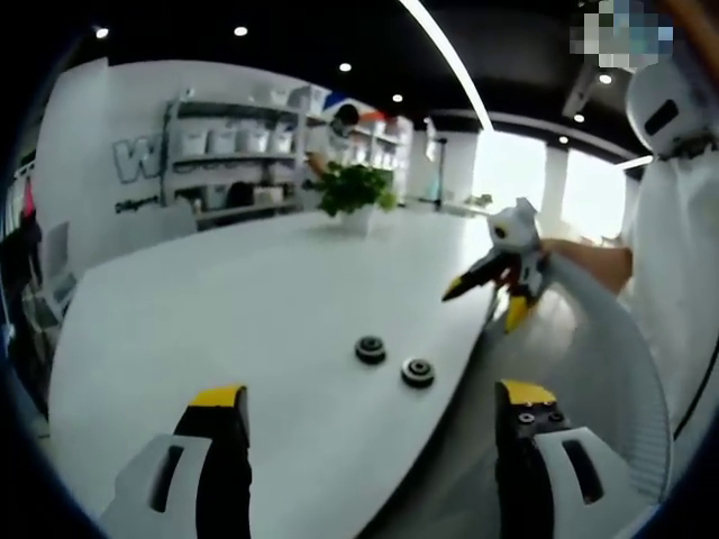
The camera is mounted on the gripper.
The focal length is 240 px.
How far is pixel 520,411 from me, looking through this camera in metres? 0.07
Which has the lower depth value, pixel 546,125 or pixel 453,134? pixel 546,125
Depth reading at pixel 208,268 in metres? 0.56
